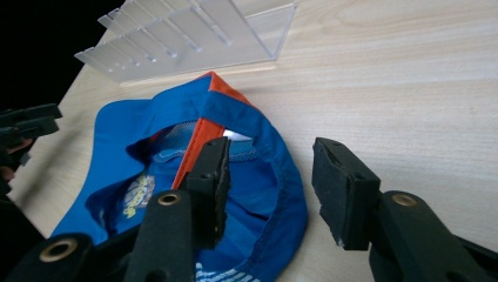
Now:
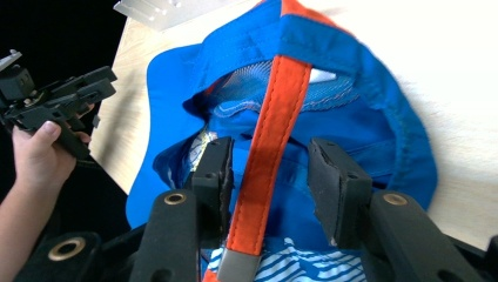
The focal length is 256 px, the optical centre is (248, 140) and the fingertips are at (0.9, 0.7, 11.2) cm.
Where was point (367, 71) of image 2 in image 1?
[264, 135]
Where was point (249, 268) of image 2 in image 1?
out of view
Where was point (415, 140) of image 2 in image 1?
[292, 186]
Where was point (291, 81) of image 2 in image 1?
[209, 137]
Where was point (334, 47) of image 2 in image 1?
[243, 117]
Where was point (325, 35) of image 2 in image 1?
[237, 108]
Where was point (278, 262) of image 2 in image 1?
out of view
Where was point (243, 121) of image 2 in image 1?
[175, 166]
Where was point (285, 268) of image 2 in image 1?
out of view
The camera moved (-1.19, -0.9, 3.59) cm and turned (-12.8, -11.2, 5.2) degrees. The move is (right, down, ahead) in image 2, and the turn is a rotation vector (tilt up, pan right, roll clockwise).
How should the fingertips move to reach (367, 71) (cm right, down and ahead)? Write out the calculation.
In image 1: (264, 135)
Lens distortion: small
With the camera's turn undone = (264, 135) rotated by (12.8, 11.2, -5.2) degrees = (314, 71)
Parallax in x = 314 - 367 = -53 px
Pixels from centre = 314 - 248 = 66 px
Depth = (focal length * move right - pixels from centre * move ahead) / parallax = (256 * (-1.19) - 66 * 3.59) / (-53) = (-304.64 - 236.94) / (-53) = -541.58 / (-53) = 10.2 cm
Right of the camera = (x - centre x) * depth / focal length = (367 - 248) * 10.2 / 256 = 4.7 cm
Down from the camera = (y - centre y) * depth / focal length = (71 - 140) * 10.2 / 256 = -2.7 cm
From the fingertips = (right, down, depth) - fingertips = (4.7, -2.7, 10.2) - (0.9, 0.7, 11.2) = (3.8, -3.4, -1.0) cm
Is that point where the fingertips would close? no
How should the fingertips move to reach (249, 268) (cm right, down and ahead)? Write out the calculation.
In image 1: out of view, so can't triangulate
Depth ~ 11.3 cm
Right of the camera = (x - centre x) * depth / focal length = (249 - 248) * 11.3 / 256 = 0.0 cm
Down from the camera = (y - centre y) * depth / focal length = (268 - 140) * 11.3 / 256 = 5.7 cm
From the fingertips = (right, down, depth) - fingertips = (0.0, 5.7, 11.3) - (0.9, 0.7, 11.2) = (-0.9, 5.0, 0.1) cm
Is that point where the fingertips would close? no
